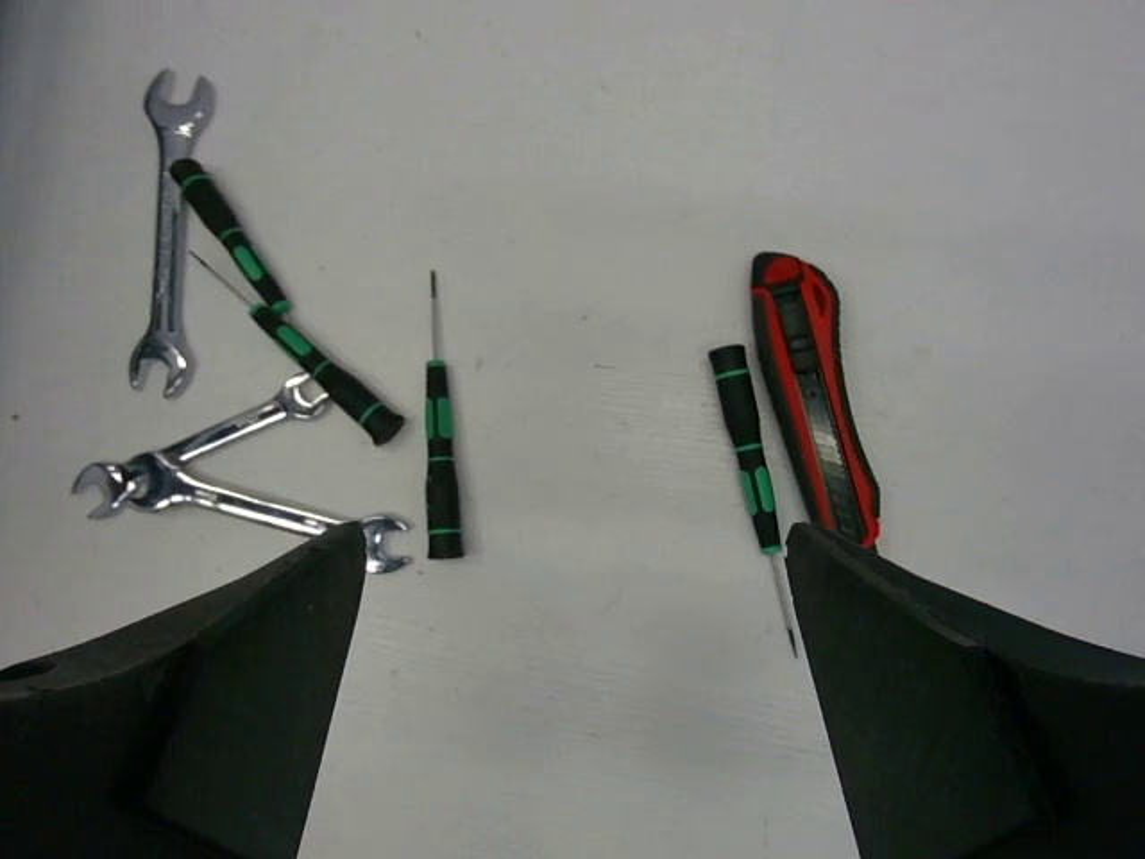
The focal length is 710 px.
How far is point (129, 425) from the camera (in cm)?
37.1
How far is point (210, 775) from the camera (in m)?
0.088
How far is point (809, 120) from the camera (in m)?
0.347
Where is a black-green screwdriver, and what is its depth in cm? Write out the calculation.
Position in the image: (748, 457)
Endpoints: (725, 346), (794, 655)
Span in the image = √((794 - 725)² + (655 - 346)²) = 317 px
Physical span ≈ 14.5 cm
Distance = focal length × physical span / span in the image = 710 × 14.5 / 317 = 32.5 cm
